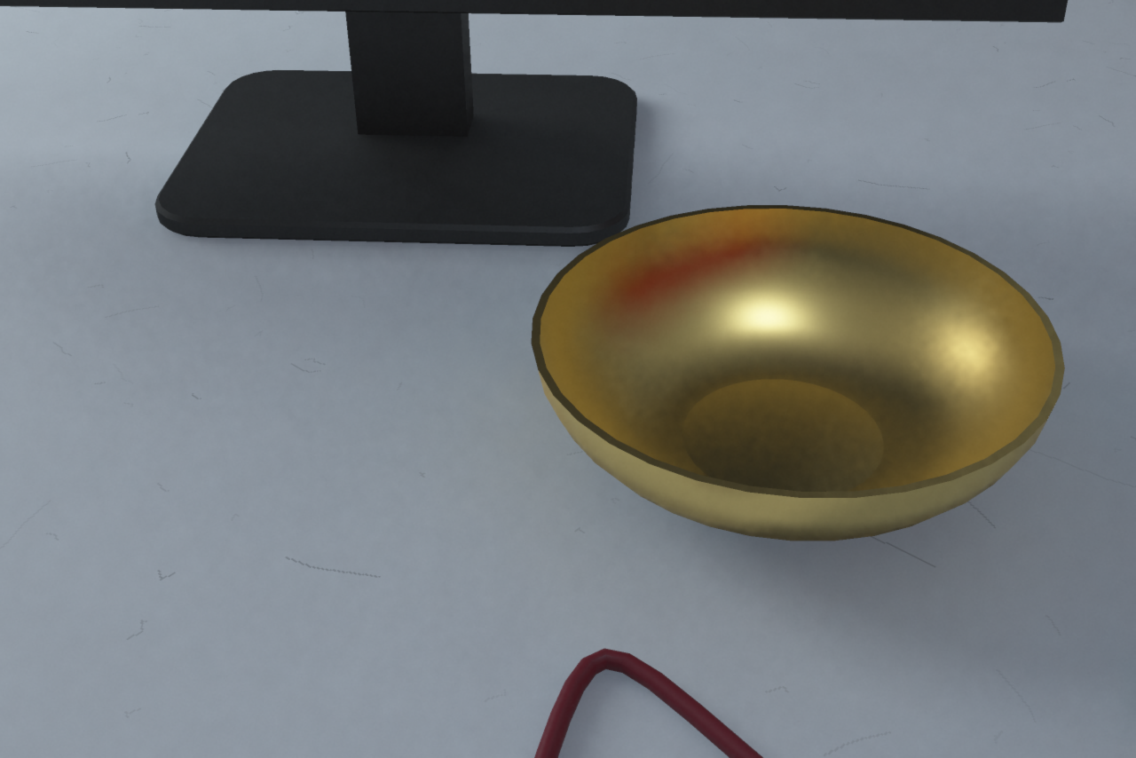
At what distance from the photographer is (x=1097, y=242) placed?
2.119 ft

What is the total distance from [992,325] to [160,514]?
30.5cm

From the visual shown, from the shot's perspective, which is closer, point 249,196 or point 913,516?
point 913,516

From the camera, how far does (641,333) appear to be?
55.7 cm

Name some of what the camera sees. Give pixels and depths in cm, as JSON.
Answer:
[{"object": "monitor", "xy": [442, 131], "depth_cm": 71.7}]

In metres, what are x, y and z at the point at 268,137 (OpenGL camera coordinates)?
(-0.149, 0.120, -0.719)

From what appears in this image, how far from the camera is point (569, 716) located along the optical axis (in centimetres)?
41.8

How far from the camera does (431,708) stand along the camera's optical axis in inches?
16.80

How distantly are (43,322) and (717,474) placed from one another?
0.29 metres

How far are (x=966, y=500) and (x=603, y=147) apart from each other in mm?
315

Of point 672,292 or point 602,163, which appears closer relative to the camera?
point 672,292

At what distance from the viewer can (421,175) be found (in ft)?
2.24

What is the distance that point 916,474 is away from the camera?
0.51m

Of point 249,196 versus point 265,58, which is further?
point 265,58

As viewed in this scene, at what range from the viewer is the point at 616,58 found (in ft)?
2.69

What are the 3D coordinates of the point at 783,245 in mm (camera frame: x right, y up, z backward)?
(86, 53, -575)

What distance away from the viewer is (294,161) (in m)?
0.70

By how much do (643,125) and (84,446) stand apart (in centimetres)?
34.4
